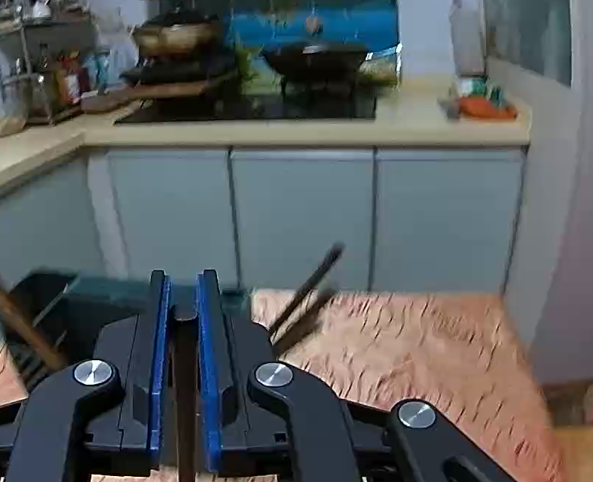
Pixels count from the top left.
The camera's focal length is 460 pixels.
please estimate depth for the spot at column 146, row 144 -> 115.3cm.
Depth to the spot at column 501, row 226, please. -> 109.4cm.
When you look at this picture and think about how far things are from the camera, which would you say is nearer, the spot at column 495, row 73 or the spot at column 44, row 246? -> The spot at column 44, row 246.
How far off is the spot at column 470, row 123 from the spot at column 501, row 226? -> 27.2cm.
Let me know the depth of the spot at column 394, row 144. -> 104.8cm.
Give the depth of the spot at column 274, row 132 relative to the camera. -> 109.0cm.
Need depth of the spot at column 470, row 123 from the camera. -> 102.7cm.
